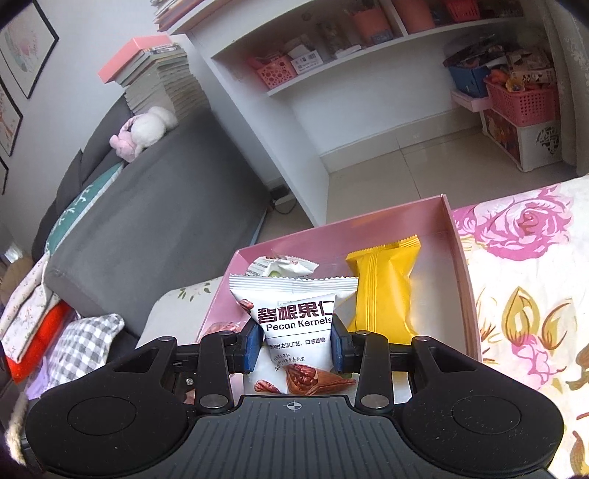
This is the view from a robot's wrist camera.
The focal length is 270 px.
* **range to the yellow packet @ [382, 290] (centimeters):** 19.2
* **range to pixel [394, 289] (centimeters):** 19.0
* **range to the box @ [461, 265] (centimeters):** 17.5
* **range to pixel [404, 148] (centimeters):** 100.8
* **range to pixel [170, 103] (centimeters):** 72.0
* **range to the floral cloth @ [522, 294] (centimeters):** 16.5
